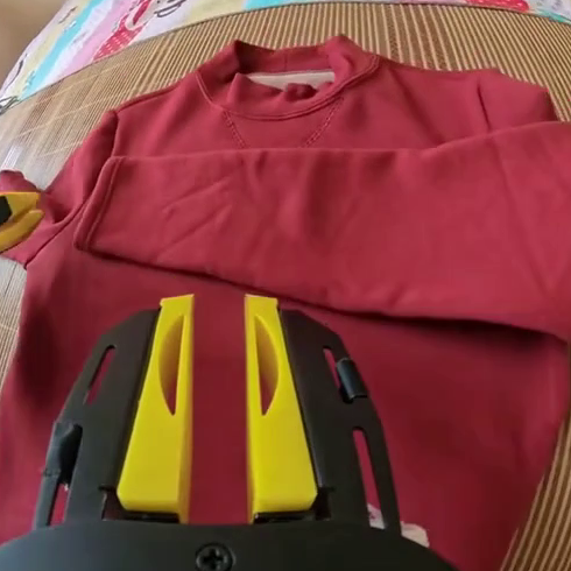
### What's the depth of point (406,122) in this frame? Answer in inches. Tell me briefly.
From the lens, point (406,122) is about 11.7 in away.

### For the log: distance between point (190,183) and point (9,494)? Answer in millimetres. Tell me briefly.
Point (190,183) and point (9,494) sit about 417 mm from each other.

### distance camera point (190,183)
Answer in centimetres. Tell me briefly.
Point (190,183) has a depth from the camera of 32.6 cm.

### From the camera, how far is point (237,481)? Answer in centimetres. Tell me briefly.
Point (237,481) is at a depth of 22.0 cm.

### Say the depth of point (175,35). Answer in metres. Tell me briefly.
Point (175,35) lies at roughly 0.490 m from the camera.

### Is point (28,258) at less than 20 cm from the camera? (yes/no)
No.

